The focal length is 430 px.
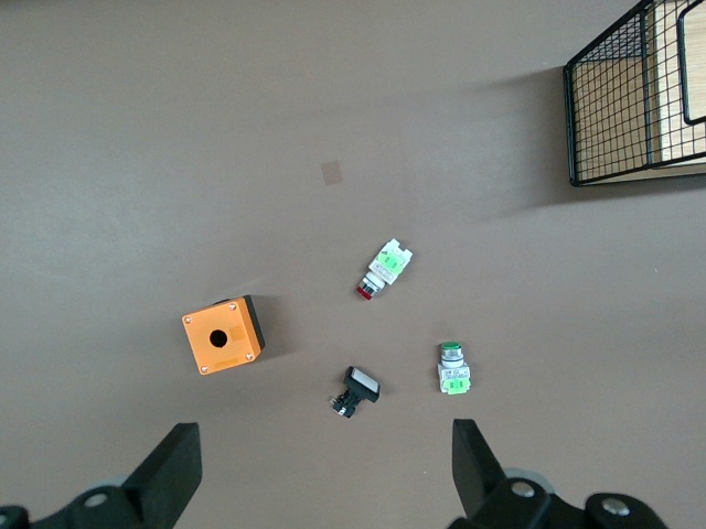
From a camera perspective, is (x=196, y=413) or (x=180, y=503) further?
(x=196, y=413)

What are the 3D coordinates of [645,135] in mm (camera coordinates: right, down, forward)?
(286, -133, 418)

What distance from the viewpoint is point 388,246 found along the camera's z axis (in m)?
0.553

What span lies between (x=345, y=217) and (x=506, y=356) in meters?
0.289

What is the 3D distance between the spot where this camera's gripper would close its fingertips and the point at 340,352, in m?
0.421

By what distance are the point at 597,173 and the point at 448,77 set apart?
220 millimetres

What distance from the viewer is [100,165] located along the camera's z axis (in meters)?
0.559

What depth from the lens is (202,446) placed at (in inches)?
23.37

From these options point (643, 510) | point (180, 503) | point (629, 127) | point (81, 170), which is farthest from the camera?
point (81, 170)

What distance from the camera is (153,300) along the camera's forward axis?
57.5 centimetres

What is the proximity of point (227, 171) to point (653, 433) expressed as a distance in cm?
68.6

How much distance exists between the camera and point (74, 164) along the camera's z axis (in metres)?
0.559

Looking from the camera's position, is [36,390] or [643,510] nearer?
[643,510]

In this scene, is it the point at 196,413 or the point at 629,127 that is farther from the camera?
the point at 196,413

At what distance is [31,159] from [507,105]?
62.9 centimetres

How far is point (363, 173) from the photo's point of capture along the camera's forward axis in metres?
0.561

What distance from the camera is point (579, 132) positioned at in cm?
54.2

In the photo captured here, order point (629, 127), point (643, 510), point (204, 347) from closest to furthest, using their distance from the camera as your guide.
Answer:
point (643, 510) < point (629, 127) < point (204, 347)

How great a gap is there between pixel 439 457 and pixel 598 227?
38.2 cm

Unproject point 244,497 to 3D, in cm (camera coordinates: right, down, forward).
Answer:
(-15.9, 32.3, 60.1)

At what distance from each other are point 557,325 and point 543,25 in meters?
0.393

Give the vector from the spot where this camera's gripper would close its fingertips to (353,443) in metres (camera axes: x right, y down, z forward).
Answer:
(0.006, 0.181, 0.429)

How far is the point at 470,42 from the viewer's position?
0.546m

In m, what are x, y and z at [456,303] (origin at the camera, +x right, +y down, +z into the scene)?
(0.134, 0.046, 0.576)

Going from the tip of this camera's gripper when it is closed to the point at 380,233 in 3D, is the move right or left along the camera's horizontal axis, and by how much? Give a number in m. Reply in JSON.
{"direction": "right", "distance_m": 0.042}

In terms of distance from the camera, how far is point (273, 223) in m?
0.566

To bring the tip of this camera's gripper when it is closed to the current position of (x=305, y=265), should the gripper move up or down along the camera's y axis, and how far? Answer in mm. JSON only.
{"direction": "up", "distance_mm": 68}
